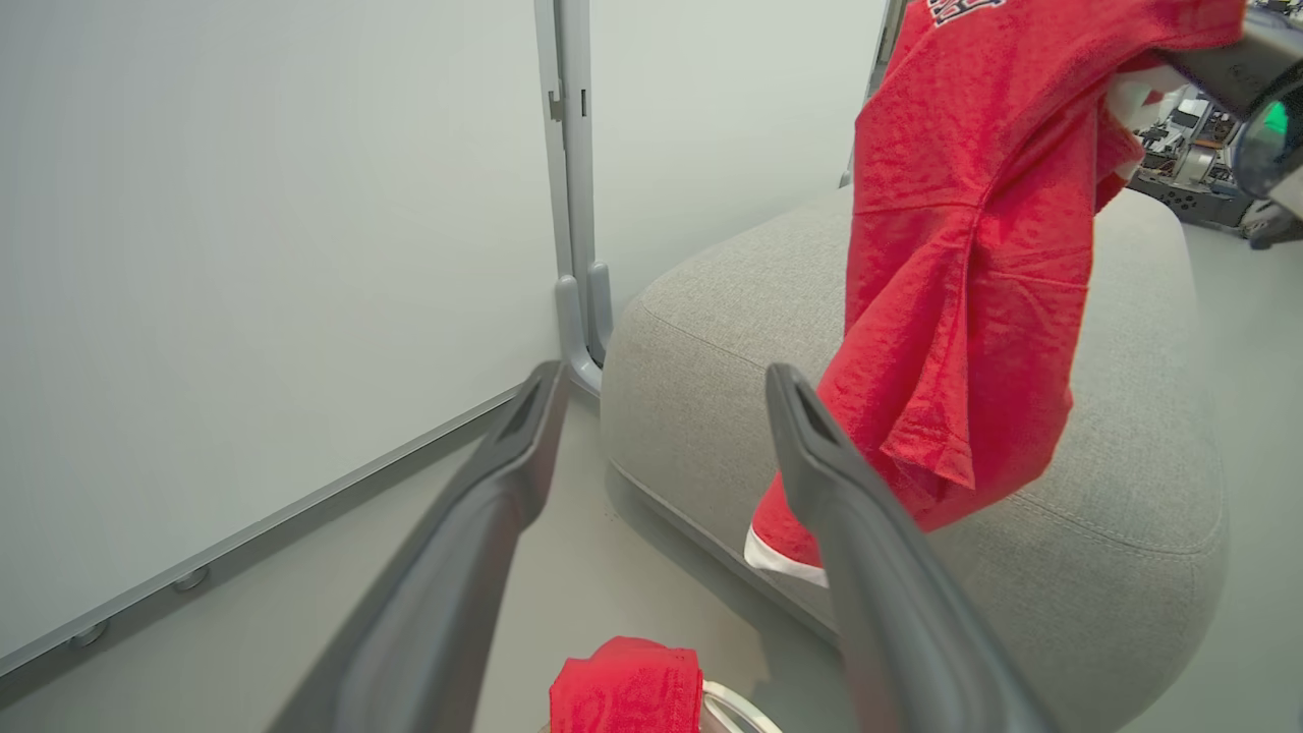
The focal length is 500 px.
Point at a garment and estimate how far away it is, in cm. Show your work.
Location: (998, 151)
Endpoints: (854, 163), (1090, 268)
Size in pixels = sqrt((1090 - 854)**2 + (268 - 163)**2) = 258 px
Real size ~ 10.4 cm
Depth = focal length * real size / size in pixels = 500 * 10.4 / 258 = 20.2 cm
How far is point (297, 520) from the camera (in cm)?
66.0
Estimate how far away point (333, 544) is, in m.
0.635
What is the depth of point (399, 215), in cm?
56.3
